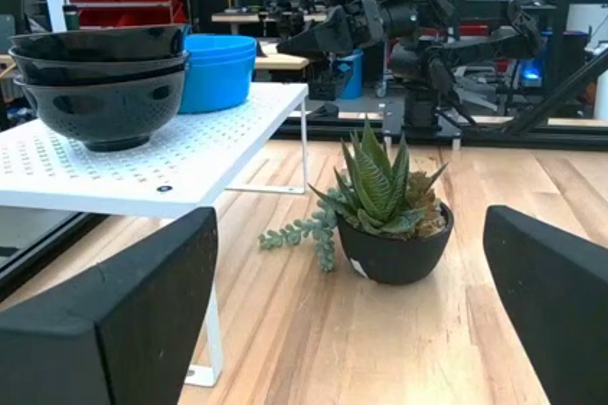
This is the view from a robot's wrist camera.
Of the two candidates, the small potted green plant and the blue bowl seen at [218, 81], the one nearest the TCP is the small potted green plant.
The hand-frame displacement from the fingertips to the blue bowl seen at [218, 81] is 102 mm to the left, 34 mm down and 343 mm forward.
